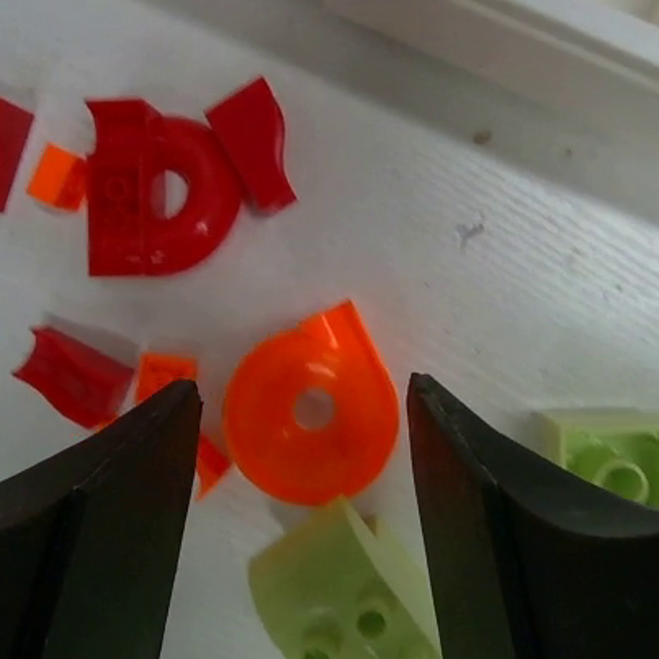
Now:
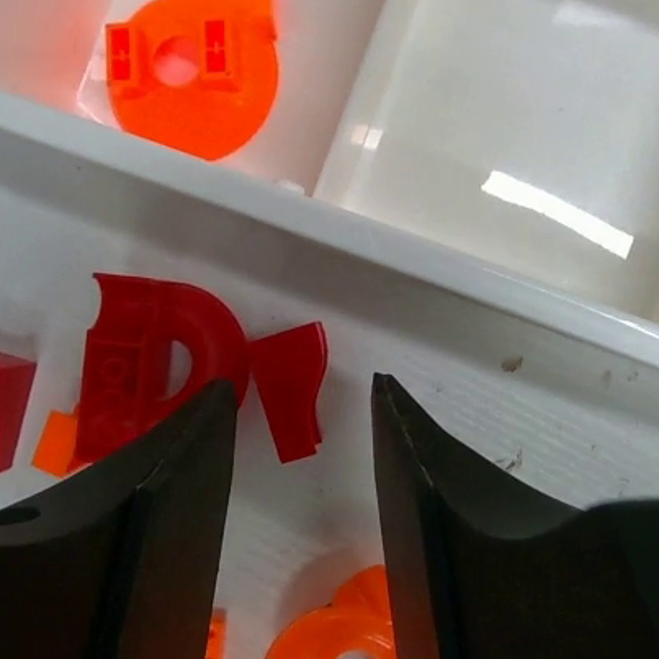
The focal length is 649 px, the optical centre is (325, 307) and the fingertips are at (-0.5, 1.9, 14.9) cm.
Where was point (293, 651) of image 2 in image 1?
[254, 382]
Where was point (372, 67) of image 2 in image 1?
out of view
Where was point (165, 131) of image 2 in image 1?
out of view
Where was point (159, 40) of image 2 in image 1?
out of view
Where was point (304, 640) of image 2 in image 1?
[268, 366]
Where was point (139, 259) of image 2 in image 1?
[126, 20]
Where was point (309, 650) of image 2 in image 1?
[272, 377]
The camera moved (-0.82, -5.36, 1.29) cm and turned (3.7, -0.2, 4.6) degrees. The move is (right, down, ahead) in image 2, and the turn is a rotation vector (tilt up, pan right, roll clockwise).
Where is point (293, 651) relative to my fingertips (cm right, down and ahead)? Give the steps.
Match in image 1: (254, 382)
Lens distortion: small
Without the rotation = (254, 382) rotated by (-3.7, 0.2, -4.6) degrees = (264, 430)
Parallax in y = 430 - 651 = -221 px
Pixels from centre = 430 - 307 = 123 px
Depth = (focal length × move down - pixels from centre × move ahead) / parallax = (649 × (-5.36) - 123 × 1.29) / (-221) = (-3478.64 - 158.67) / (-221) = -3637.31 / (-221) = 16.5 cm
Right of the camera ≈ -0.8 cm
Down from the camera ≈ 8.9 cm
Offset = (right, down, depth) - fingertips = (-0.8, 8.9, 16.5) - (-0.5, 1.9, 14.9) = (-0.3, 7.0, 1.6) cm
If I closed now, would that point be between the fingertips? no
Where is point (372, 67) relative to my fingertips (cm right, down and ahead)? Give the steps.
Match in image 1: out of view, so can't triangulate
Depth ≈ 16.7 cm
Right of the camera = (x - centre x) × depth / focal length = (372 - 325) × 16.7 / 649 = 1.2 cm
Down from the camera = (y - centre y) × depth / focal length = (67 - 307) × 16.7 / 649 = -6.2 cm
Offset = (right, down, depth) - fingertips = (1.2, -6.2, 16.7) - (-0.5, 1.9, 14.9) = (1.7, -8.1, 1.8) cm
If I closed now, would that point be between the fingertips? no
